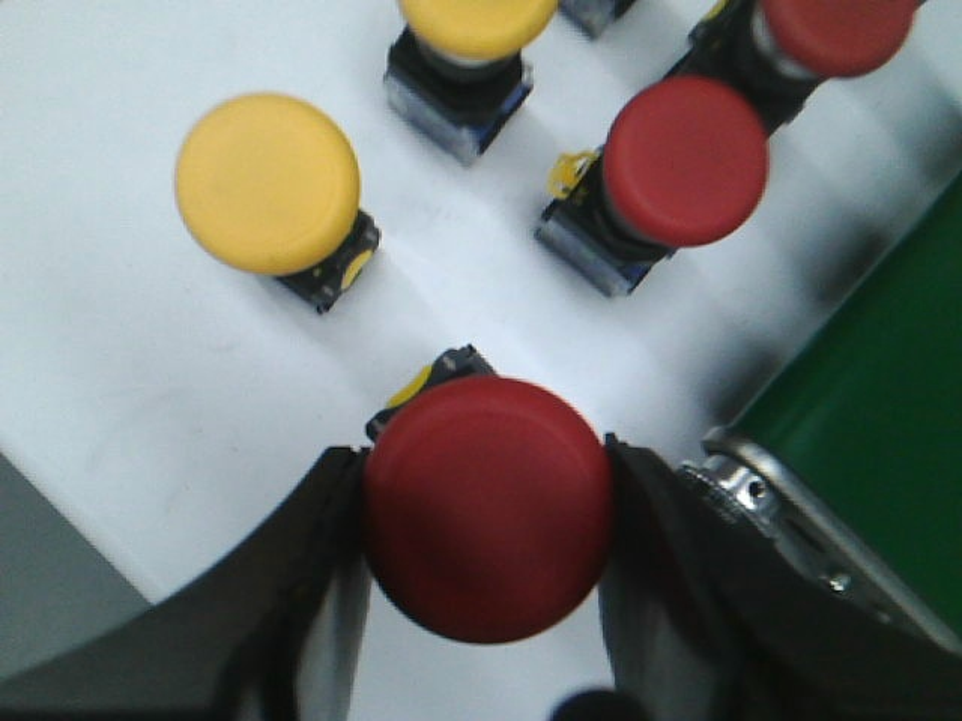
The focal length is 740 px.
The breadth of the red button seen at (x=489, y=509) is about 1.5 inches.
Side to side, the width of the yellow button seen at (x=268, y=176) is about 1.5 inches.
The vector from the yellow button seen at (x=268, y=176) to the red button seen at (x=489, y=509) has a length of 3.5 inches.
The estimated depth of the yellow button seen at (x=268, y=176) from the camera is 6.2 inches.
